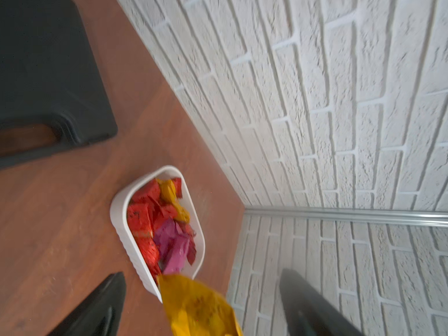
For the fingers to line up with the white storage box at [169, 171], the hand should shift 7.6 centimetres to the left.
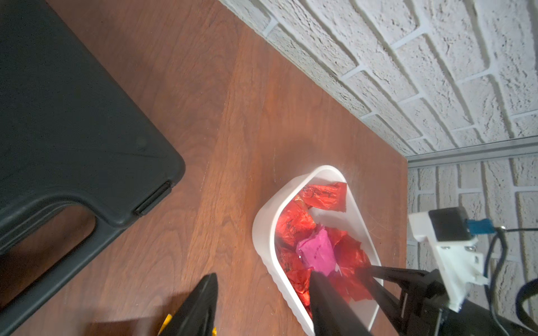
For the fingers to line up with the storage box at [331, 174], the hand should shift 10.0 centimetres to the right.
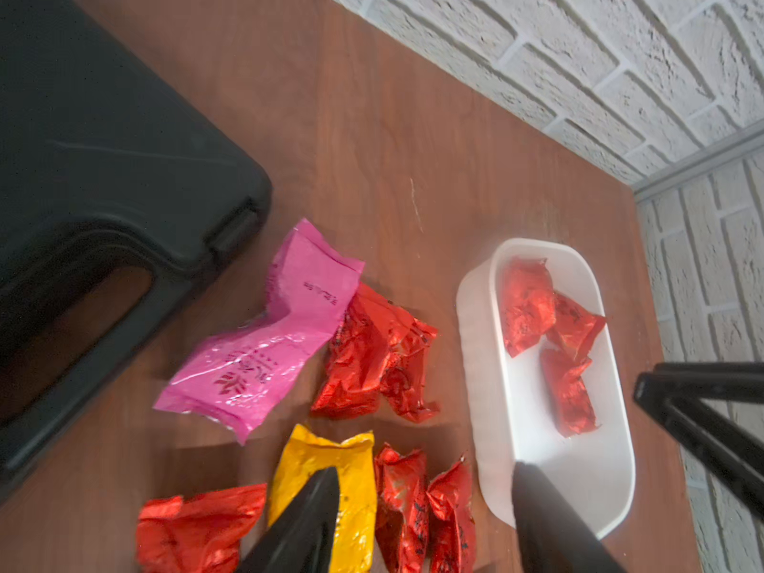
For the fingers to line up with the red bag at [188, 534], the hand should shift 11.6 centimetres to the left.
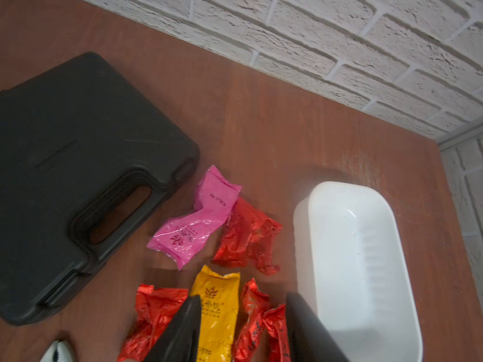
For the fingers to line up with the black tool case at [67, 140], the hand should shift 19.2 centimetres to the left.
